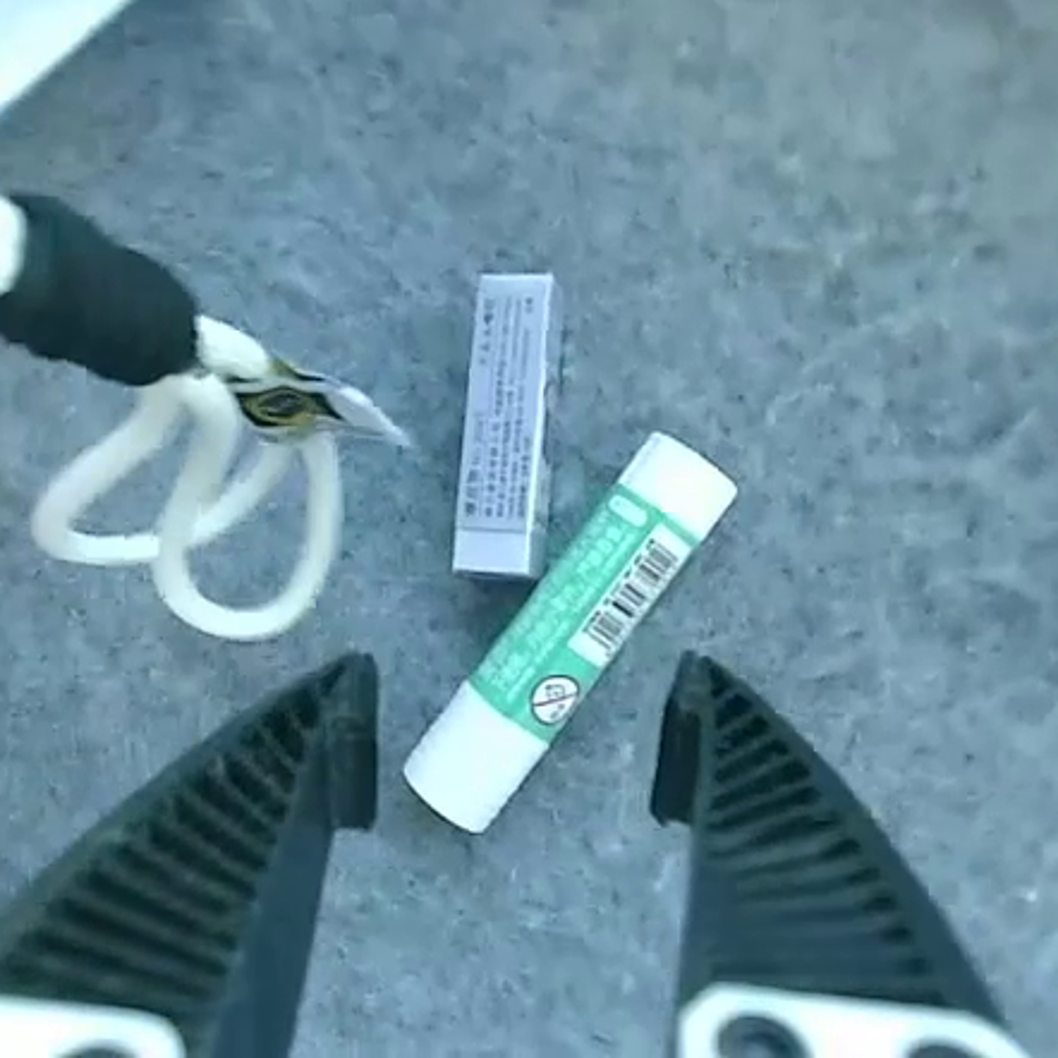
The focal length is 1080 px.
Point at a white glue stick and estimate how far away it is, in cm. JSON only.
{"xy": [570, 630], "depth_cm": 20.2}
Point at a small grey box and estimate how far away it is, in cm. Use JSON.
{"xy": [506, 422], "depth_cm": 21.2}
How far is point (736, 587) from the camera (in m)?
0.21
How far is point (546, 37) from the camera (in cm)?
24.5
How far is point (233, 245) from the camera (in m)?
0.25
